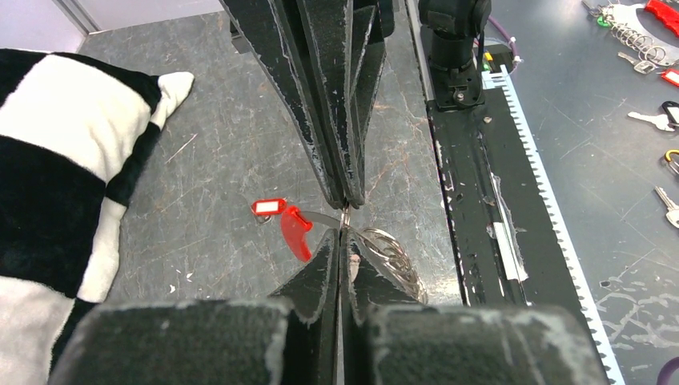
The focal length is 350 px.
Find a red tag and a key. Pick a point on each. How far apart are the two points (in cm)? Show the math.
Red tag: pixel (265, 208), depth ≈ 46.8 cm
Key: pixel (644, 67), depth ≈ 49.3 cm
Offset across the image ≈ 57.4 cm
Depth offset = 49.3 − 46.8 = 2.5 cm
Distance = √(offset across the image² + depth offset²) = √(57.4² + 2.5²) = 57.5 cm
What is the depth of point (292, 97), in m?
0.116
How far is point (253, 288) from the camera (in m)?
0.419
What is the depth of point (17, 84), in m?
0.417
